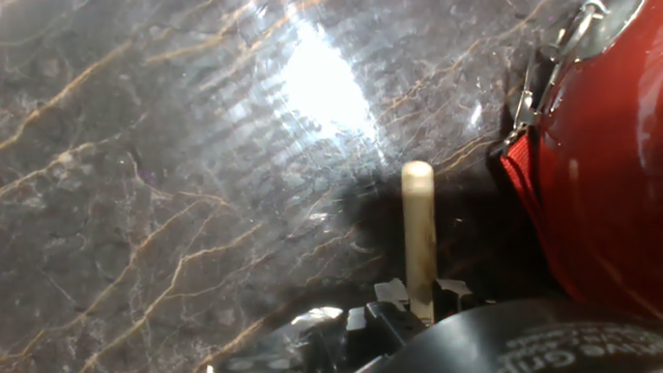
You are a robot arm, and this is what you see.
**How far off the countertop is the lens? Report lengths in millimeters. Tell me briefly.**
It's 230 mm up.

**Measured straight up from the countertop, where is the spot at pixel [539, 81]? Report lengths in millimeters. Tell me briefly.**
It's 27 mm up.

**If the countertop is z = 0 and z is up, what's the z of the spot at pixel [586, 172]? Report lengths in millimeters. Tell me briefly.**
It's 68 mm up.

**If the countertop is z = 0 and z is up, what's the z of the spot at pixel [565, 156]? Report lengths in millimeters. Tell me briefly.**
Its height is 56 mm.

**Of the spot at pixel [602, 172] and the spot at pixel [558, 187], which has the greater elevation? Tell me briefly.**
The spot at pixel [602, 172] is higher.

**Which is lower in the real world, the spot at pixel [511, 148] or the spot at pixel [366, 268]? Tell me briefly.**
The spot at pixel [366, 268] is lower.

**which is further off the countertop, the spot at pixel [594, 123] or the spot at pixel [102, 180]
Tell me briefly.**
The spot at pixel [594, 123] is higher.

